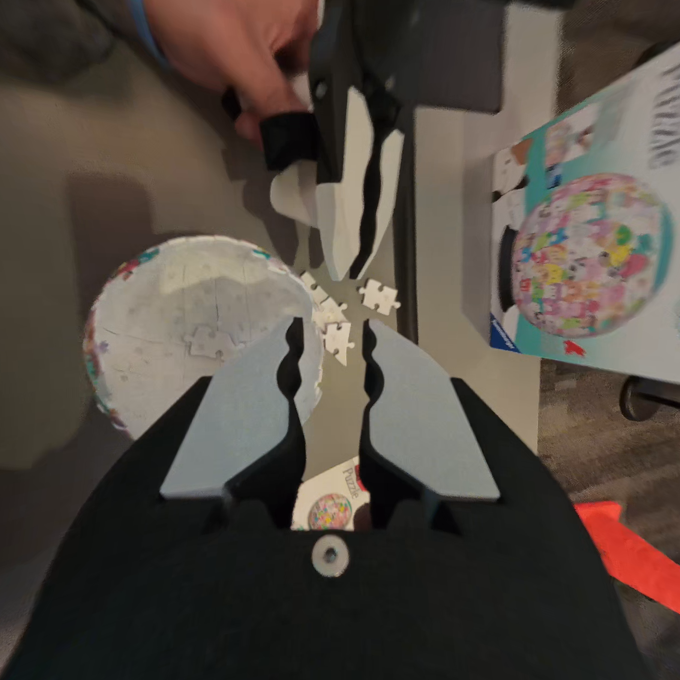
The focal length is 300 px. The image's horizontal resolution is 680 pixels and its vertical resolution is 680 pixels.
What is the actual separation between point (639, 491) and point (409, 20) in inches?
85.31

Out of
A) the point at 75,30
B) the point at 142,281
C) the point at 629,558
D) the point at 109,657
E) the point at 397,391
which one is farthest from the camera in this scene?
the point at 629,558

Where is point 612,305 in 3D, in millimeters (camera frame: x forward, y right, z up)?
(217, 190, 24)

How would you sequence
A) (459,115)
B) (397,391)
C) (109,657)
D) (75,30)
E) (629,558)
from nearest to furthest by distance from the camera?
1. (109,657)
2. (397,391)
3. (75,30)
4. (459,115)
5. (629,558)

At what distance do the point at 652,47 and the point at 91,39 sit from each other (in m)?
1.873

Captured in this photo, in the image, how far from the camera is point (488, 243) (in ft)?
1.025

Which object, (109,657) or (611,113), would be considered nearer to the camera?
(109,657)

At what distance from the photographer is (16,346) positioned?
206 mm

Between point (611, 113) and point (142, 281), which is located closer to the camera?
point (142, 281)

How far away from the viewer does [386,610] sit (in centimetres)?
4.3

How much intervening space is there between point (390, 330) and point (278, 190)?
0.406ft

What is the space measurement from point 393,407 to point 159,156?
25.0 cm

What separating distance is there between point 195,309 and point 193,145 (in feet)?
0.470

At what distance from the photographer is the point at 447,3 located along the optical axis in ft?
0.875

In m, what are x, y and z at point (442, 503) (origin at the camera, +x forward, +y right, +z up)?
(0.061, 0.021, -0.033)

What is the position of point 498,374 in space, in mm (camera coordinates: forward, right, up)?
(337, 174, -39)

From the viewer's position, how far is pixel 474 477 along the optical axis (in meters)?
0.066

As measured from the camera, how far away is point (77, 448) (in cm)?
22.4

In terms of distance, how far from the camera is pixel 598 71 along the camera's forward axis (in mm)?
1138

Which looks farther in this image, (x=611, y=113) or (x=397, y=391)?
(x=611, y=113)

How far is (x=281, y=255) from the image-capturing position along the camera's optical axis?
25.3cm

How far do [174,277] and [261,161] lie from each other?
0.452 ft

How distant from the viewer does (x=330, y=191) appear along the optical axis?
156 mm
